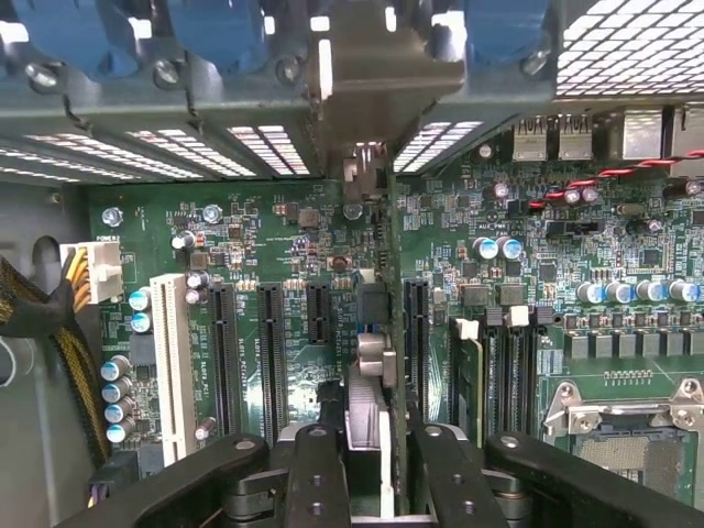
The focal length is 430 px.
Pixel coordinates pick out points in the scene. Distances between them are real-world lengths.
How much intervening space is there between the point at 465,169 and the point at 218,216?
106mm

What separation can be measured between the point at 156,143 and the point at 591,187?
16.1 cm

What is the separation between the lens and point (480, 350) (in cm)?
15.9

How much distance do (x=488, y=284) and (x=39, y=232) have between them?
17.9cm

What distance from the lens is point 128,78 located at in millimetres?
70

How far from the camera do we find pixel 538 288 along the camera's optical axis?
0.616 feet

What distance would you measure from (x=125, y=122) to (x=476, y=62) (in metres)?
0.063

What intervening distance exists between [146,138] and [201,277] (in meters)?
0.093

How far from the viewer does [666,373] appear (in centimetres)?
19.2

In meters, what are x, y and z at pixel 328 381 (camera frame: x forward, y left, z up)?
(0.188, 0.010, -0.049)

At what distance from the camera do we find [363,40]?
0.228 ft

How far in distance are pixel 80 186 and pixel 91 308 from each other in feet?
0.166

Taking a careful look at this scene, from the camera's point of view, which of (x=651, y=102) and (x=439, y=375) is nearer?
(x=651, y=102)

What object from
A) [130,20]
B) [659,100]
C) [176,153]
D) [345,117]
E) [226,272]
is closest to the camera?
[130,20]

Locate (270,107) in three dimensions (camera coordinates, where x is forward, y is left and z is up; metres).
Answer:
(0.074, 0.014, 0.028)

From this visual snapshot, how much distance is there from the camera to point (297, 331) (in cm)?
18.7

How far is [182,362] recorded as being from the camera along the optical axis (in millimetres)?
179

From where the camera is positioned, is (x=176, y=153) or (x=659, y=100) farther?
(x=659, y=100)

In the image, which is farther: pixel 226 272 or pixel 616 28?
pixel 226 272

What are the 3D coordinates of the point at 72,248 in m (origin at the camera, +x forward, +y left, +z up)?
(0.159, 0.103, 0.008)

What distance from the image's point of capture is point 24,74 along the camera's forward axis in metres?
0.070

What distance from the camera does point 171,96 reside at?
0.235 ft

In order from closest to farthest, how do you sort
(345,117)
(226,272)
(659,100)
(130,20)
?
1. (130,20)
2. (345,117)
3. (659,100)
4. (226,272)
